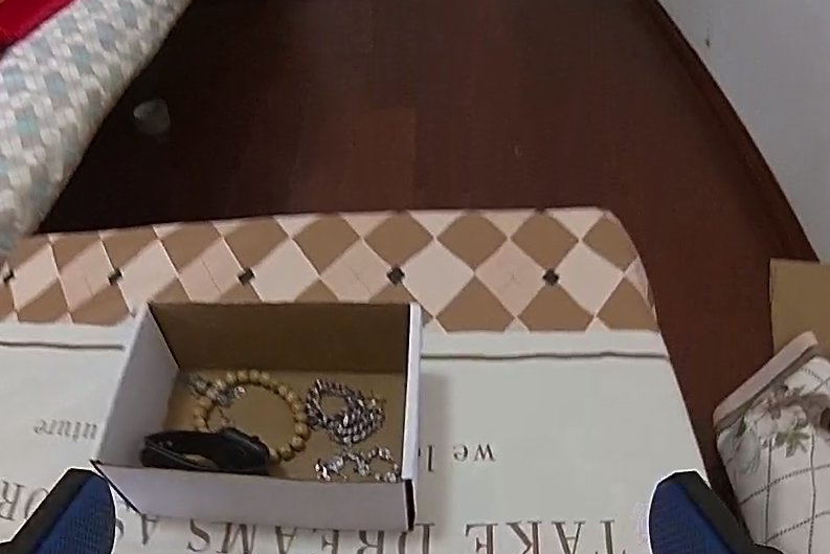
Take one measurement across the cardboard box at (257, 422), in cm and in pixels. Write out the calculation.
Physical size ~ 13.8 cm
Edges: (255, 523), (261, 303)
Size in the image = sqrt((261 - 255)**2 + (523 - 303)**2) = 220 px
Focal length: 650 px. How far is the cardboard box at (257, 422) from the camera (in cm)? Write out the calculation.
Depth = focal length * physical size / size in the image = 650 * 13.8 / 220 = 40.8 cm
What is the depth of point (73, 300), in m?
0.511
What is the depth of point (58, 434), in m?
0.421
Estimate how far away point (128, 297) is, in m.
0.508
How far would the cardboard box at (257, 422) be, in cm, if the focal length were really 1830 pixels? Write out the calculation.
Depth = focal length * physical size / size in the image = 1830 * 13.8 / 220 = 114.8 cm
